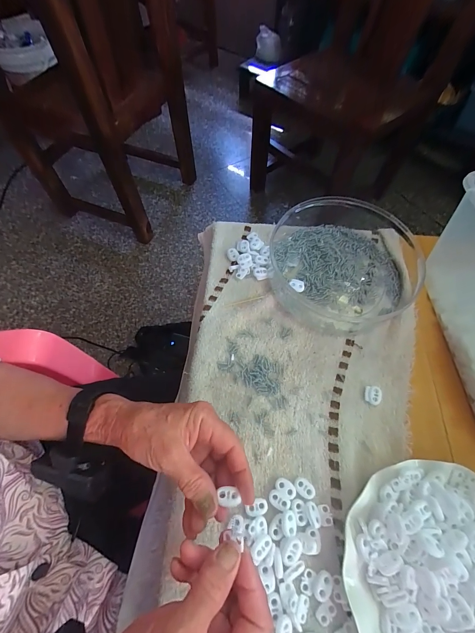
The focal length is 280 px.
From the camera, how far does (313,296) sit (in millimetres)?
387

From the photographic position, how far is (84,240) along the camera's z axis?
1.084 m

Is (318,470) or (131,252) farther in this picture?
(131,252)

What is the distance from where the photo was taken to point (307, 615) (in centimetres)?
25.2

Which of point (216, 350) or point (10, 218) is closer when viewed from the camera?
point (216, 350)

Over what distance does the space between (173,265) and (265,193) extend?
0.515 meters

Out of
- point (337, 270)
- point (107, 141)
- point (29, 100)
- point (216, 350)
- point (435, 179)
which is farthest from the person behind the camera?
point (435, 179)

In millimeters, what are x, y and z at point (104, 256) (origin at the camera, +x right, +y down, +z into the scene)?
(-497, -226, 1055)

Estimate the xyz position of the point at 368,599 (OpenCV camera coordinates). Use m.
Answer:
(0.113, 0.245, 0.244)

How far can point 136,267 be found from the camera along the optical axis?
3.415ft

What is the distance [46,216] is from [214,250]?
3.551ft

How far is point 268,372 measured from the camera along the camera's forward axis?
1.147 ft

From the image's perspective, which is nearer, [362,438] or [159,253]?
[362,438]

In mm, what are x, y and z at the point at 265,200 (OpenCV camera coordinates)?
(119, -493, 1197)

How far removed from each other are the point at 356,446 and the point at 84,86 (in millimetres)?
916

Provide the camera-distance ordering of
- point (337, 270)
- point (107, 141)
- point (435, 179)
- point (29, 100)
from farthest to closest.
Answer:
point (435, 179), point (29, 100), point (107, 141), point (337, 270)

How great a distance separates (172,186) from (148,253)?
36.7cm

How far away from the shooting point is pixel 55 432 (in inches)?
11.50

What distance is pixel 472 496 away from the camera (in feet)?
0.900

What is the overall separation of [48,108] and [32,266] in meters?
0.515

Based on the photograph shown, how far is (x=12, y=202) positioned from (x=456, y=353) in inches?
59.79

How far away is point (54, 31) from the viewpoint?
603 millimetres

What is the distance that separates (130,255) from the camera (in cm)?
106.4
